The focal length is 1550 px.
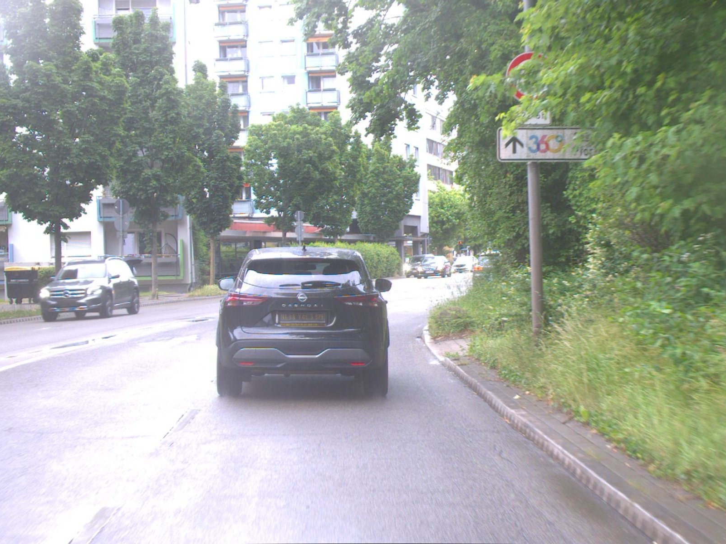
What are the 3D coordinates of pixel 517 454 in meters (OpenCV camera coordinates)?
(1.24, 1.45, 12.38)

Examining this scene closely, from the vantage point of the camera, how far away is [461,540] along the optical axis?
8655 millimetres

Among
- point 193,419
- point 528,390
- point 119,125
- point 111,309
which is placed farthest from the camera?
point 119,125

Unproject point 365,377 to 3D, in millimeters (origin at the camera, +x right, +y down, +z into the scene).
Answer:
(30, 1050, 15491)

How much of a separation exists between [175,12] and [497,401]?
197 feet

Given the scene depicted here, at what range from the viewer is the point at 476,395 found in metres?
17.7

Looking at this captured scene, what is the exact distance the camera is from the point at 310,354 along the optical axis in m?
15.4

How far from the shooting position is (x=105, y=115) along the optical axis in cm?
4863

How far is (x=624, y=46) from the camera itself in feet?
51.8

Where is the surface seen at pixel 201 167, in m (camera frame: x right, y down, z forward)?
(-6.52, -4.17, 62.75)

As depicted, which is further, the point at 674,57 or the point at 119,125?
the point at 119,125

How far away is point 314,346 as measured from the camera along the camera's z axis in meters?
15.4

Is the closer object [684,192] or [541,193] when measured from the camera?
[684,192]

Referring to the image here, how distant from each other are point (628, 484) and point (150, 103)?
52.6m

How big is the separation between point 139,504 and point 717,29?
273 inches

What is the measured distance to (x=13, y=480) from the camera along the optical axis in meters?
11.1

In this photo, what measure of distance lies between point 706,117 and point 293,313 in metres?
4.48

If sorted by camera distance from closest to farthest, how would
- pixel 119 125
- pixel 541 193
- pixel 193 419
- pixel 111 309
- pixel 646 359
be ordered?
pixel 646 359, pixel 193 419, pixel 541 193, pixel 111 309, pixel 119 125

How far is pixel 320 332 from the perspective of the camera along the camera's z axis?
1546 cm

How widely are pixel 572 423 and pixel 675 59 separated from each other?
11.1ft

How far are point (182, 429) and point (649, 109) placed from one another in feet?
17.1

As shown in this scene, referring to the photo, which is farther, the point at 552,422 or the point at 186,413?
the point at 186,413

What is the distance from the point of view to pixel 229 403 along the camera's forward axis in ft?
50.7
